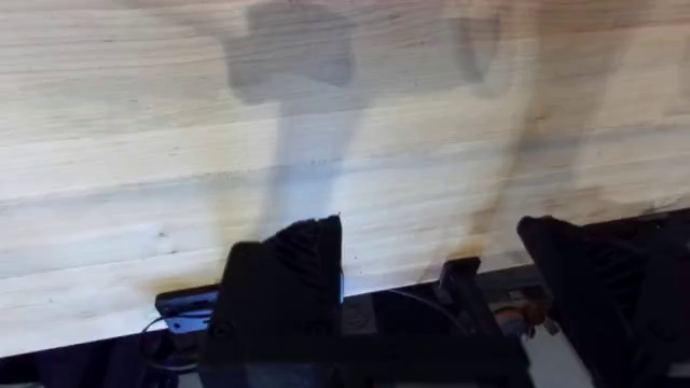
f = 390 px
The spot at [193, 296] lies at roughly 41.4 cm from the camera.
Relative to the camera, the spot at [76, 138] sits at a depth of 27.7 cm.
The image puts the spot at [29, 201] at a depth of 30.5 cm.
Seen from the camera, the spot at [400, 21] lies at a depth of 26.4 cm.
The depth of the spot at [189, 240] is 37.0 cm.
